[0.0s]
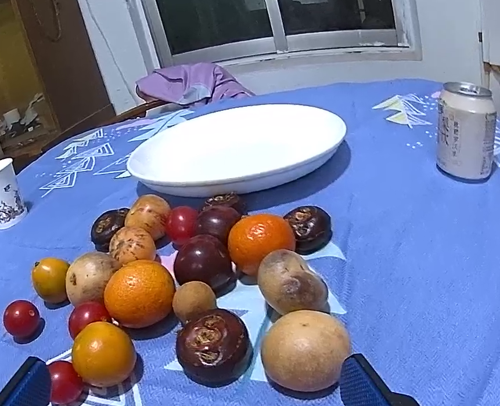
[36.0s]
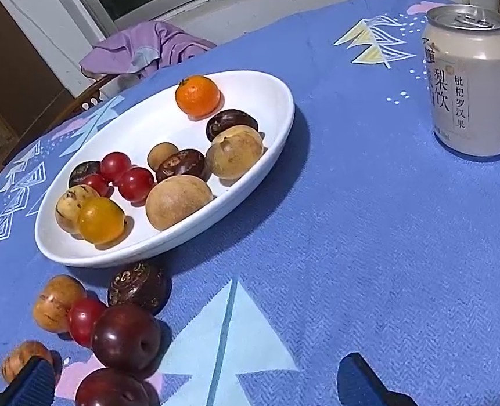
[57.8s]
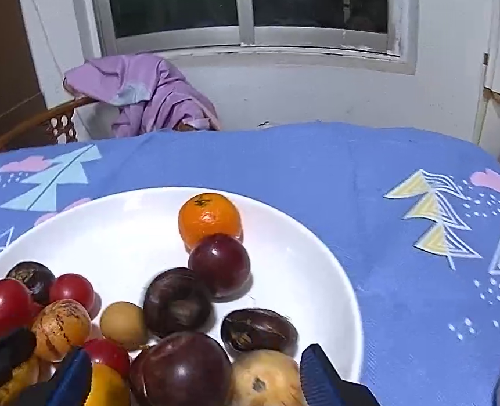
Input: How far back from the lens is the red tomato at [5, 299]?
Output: 14.5 cm from the camera.
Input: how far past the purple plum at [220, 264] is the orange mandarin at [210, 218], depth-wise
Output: 3.4 cm, approximately.
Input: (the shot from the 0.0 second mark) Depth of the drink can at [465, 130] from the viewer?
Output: Maybe 29.5 cm.
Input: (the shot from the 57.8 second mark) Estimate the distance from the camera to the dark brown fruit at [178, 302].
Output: Roughly 17.4 cm.
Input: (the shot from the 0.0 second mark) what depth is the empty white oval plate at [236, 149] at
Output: I'd estimate 46.4 cm.
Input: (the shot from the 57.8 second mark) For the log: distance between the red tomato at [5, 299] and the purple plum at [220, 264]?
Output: roughly 12.4 cm
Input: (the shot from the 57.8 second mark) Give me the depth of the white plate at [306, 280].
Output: I'd say 22.2 cm.
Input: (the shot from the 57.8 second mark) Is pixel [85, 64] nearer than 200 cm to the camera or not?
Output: yes
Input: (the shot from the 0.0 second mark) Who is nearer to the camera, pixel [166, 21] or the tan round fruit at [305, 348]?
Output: That's the tan round fruit at [305, 348].
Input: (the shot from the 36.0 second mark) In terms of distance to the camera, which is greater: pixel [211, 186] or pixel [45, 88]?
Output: Pixel [45, 88] is the farther one.
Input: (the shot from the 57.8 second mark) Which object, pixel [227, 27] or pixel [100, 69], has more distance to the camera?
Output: Pixel [227, 27] sits farther back.
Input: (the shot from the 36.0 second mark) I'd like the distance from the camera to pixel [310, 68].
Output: Maybe 37.5 cm.
